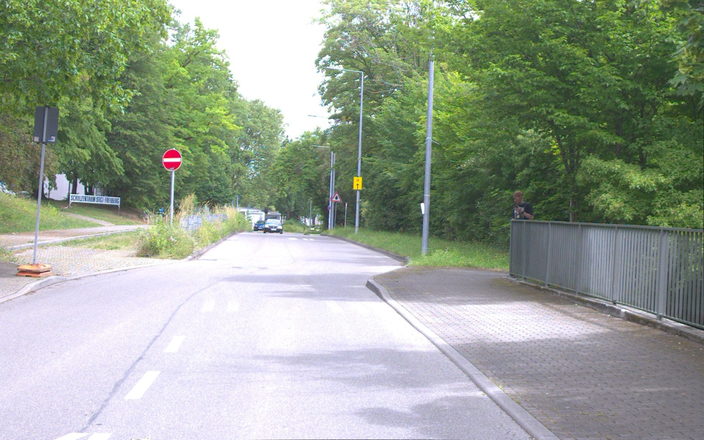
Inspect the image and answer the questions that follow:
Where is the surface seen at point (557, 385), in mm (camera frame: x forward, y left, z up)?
(10655, -1762, -1430)

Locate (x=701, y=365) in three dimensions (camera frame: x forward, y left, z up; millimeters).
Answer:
(11634, -3256, -1376)

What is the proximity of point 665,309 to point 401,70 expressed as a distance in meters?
48.5

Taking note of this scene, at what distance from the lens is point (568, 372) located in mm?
11270

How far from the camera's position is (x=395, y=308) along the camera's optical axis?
18.3 meters

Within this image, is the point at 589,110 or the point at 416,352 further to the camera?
the point at 589,110

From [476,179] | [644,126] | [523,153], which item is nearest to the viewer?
[644,126]

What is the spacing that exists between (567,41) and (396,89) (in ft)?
152

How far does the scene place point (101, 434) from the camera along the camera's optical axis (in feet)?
27.4

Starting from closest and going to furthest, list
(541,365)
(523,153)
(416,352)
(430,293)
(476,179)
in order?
(541,365)
(416,352)
(430,293)
(523,153)
(476,179)

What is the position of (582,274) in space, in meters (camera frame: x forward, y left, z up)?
(19.11, -3.54, -0.89)

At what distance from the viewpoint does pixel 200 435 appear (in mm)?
8310

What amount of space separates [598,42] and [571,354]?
28.3 ft

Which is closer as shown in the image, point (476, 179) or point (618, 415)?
point (618, 415)

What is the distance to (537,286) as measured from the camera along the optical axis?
21.9 metres

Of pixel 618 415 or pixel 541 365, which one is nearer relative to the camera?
pixel 618 415

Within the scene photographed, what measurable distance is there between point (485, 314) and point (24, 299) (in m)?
6.82

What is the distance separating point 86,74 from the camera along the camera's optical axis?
19.1 meters

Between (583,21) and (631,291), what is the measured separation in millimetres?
4952

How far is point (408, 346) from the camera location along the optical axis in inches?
530

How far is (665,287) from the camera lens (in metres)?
14.9

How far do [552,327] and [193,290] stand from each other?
774cm

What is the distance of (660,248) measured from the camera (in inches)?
601
